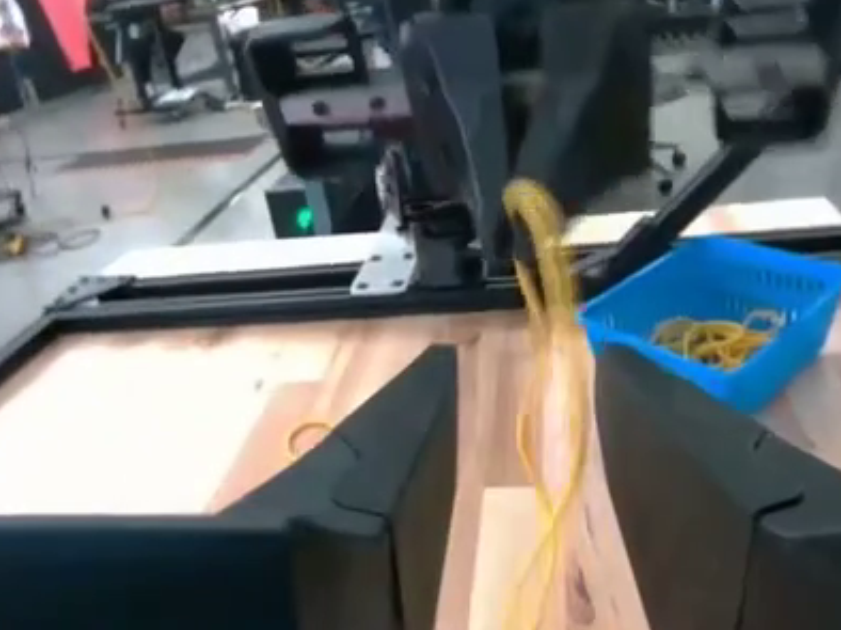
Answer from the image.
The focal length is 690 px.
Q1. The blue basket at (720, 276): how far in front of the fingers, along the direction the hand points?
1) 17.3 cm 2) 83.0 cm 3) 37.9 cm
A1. 3

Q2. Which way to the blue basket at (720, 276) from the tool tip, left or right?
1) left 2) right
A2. 2

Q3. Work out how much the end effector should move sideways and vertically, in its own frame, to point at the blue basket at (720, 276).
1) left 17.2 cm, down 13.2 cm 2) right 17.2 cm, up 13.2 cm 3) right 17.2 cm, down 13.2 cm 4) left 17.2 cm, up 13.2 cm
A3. 3

